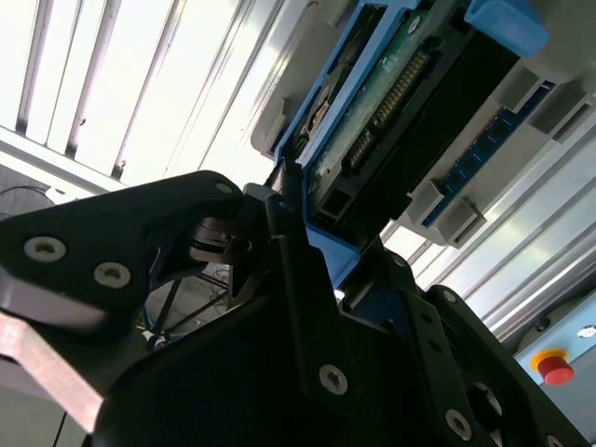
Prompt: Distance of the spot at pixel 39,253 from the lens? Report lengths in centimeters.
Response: 6.5 centimeters

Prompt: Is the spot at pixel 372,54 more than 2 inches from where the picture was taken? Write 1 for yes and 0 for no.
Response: 1

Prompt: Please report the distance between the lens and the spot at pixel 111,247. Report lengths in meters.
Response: 0.073 meters

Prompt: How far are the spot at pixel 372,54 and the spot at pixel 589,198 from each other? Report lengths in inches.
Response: 12.2 inches

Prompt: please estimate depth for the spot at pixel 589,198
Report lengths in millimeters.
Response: 327 millimeters

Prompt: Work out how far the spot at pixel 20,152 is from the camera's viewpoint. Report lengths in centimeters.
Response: 31.1 centimeters

